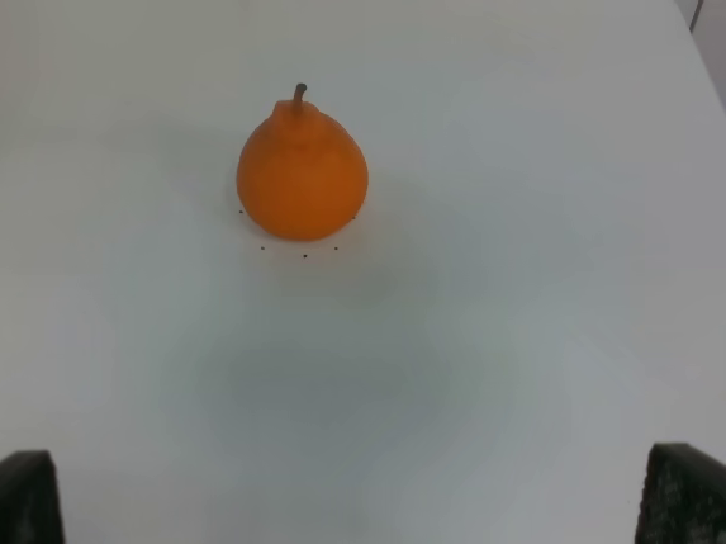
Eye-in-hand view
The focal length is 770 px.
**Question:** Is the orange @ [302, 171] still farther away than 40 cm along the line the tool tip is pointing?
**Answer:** Nope.

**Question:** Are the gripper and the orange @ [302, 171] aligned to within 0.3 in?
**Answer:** Nope.

